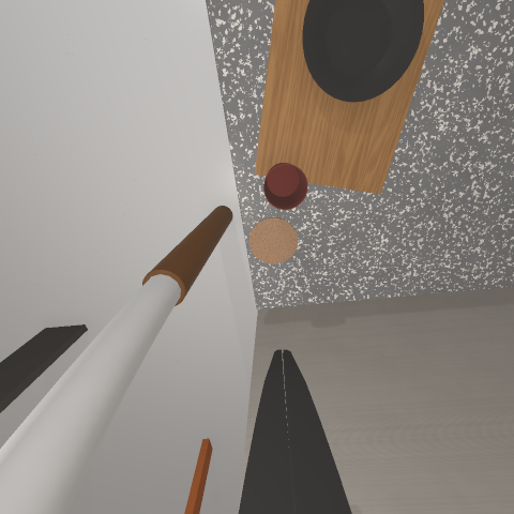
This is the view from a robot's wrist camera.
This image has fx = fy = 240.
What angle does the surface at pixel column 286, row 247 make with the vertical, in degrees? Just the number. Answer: 90
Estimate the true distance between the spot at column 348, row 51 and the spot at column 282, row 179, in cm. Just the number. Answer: 20.0
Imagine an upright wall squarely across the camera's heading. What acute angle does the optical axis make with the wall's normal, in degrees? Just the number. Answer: 67
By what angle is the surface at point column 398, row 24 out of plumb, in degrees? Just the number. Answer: 64
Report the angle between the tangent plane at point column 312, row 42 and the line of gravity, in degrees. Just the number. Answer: 68
